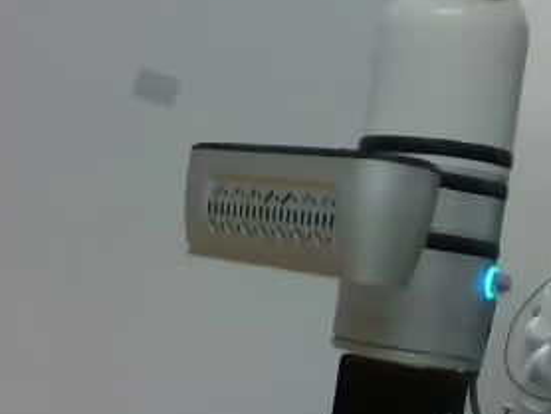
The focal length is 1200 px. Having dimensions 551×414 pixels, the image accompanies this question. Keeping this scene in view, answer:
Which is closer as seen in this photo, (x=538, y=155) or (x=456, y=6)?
(x=456, y=6)

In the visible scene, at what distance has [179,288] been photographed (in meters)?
0.83

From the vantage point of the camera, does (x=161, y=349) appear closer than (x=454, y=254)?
No

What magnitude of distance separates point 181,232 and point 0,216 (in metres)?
0.13

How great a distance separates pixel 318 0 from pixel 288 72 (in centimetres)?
4.9

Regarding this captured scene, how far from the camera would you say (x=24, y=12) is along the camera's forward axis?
0.82 meters

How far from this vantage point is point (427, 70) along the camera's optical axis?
1.520ft

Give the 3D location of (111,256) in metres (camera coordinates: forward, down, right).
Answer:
(0.832, 0.034, -0.113)

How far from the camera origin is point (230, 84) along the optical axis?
0.81 m

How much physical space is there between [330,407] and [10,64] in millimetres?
322

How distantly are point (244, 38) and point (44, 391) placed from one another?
0.937 feet

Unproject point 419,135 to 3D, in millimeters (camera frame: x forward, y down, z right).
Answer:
(461, -26, 53)

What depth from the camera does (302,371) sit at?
0.82 metres

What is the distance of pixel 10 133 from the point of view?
0.83 m

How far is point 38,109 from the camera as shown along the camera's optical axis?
0.83m

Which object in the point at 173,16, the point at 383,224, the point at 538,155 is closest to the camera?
the point at 383,224

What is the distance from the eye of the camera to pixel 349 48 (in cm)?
80.1

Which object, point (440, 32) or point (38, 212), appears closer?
point (440, 32)

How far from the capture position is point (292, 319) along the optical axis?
821 mm

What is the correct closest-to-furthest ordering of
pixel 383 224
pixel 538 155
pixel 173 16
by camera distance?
1. pixel 383 224
2. pixel 173 16
3. pixel 538 155

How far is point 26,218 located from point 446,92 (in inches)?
17.61

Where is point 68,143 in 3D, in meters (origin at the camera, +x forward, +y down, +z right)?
(0.828, -0.044, -0.143)

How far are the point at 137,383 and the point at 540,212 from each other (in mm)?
1777
